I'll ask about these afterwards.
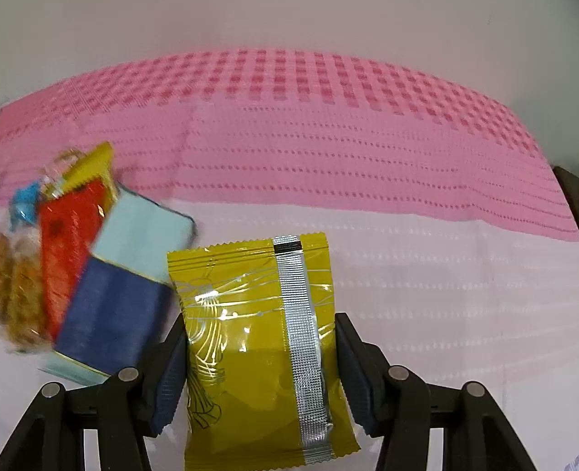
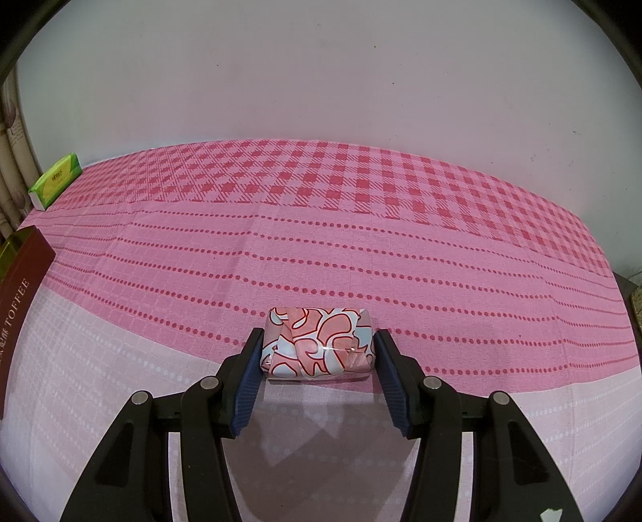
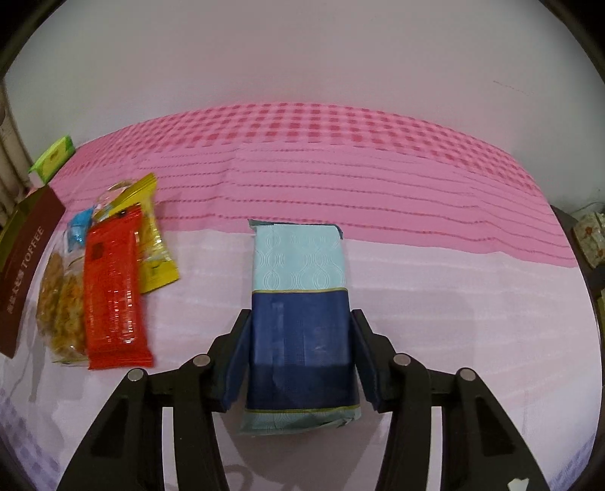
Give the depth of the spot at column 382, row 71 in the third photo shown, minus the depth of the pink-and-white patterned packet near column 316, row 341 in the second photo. 5.9 inches
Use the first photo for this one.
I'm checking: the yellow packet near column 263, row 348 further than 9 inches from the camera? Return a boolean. false
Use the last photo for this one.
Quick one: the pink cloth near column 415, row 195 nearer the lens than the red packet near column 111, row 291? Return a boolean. false
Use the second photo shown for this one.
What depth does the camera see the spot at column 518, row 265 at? approximately 6.3 inches
